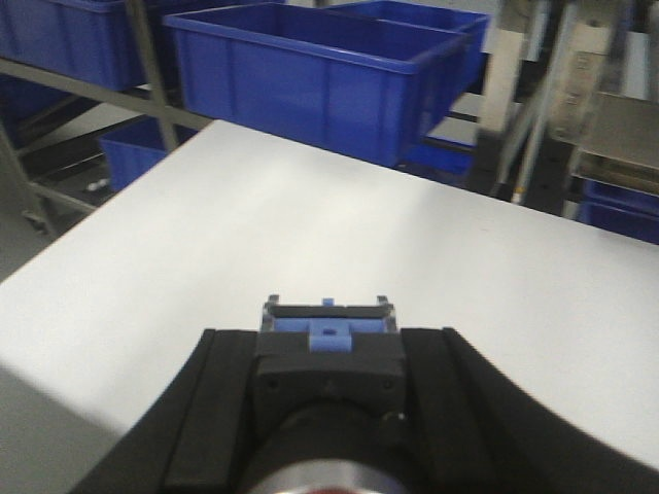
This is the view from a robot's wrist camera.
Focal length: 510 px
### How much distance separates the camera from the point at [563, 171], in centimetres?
Roughly 76.4 centimetres.

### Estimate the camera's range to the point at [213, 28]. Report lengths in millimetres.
The camera is 867 millimetres from the point at [213, 28].

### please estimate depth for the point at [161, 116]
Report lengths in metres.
The point at [161, 116] sits about 1.063 metres away.

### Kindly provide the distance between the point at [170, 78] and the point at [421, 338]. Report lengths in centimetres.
My estimate is 103.9 centimetres.

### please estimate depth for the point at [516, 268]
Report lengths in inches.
Estimated at 23.8 inches.

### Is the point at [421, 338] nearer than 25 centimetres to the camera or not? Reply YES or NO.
YES

